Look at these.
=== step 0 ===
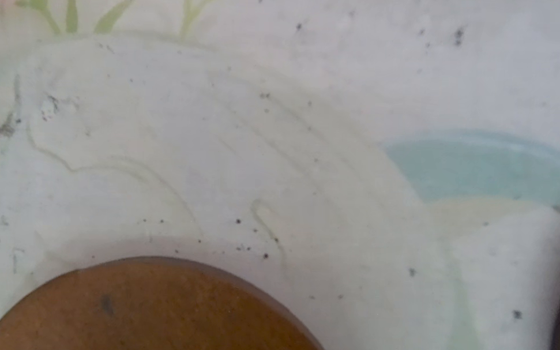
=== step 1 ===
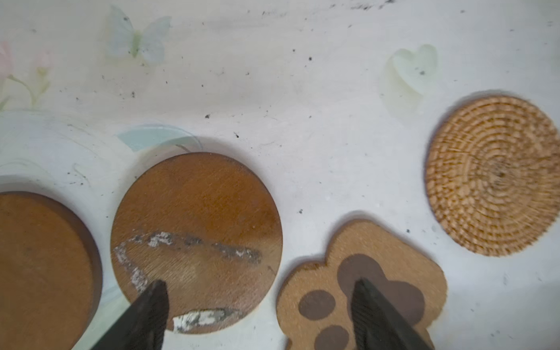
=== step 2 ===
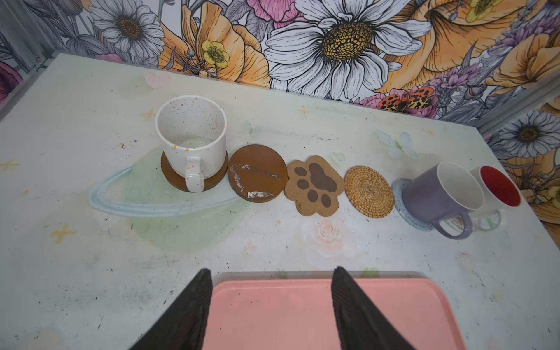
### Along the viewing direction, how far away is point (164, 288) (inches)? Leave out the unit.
10.0

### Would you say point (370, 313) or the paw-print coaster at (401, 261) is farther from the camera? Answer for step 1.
paw-print coaster at (401, 261)

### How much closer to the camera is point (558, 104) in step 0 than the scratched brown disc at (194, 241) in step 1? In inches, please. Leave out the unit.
2.7

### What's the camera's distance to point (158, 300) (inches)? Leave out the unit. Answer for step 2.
9.7

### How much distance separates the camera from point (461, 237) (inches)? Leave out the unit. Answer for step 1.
8.1

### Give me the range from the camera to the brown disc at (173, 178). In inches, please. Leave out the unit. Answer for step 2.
12.4

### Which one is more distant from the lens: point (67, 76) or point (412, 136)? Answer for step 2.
point (412, 136)

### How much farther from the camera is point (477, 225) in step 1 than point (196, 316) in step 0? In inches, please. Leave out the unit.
4.9

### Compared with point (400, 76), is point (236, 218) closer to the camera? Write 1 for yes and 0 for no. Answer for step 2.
1

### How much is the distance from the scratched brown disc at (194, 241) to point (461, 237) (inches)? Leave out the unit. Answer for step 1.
7.3

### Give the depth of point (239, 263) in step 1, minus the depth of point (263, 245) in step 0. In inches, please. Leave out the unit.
3.2

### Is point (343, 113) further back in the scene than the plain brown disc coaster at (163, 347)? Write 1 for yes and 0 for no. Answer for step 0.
1

